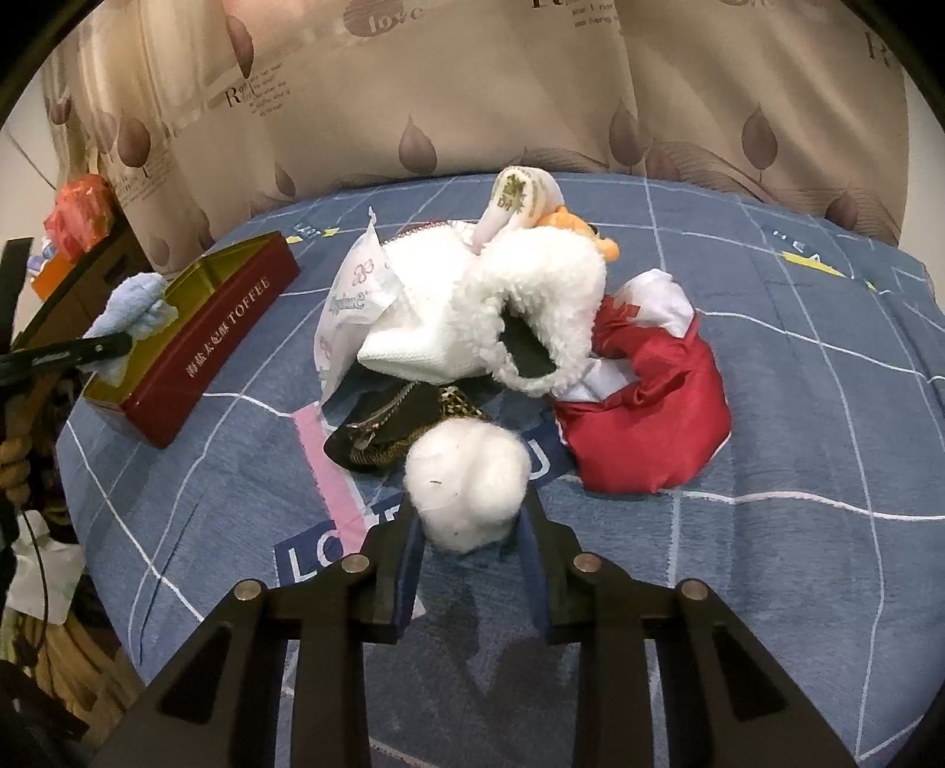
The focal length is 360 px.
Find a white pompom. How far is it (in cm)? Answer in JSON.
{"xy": [467, 470], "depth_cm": 10.5}
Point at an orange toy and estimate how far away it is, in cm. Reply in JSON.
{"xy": [559, 217], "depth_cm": 18.4}
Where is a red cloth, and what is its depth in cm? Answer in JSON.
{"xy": [657, 430], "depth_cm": 11.6}
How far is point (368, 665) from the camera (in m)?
0.102
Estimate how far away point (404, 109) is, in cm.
36.7
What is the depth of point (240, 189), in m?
0.532
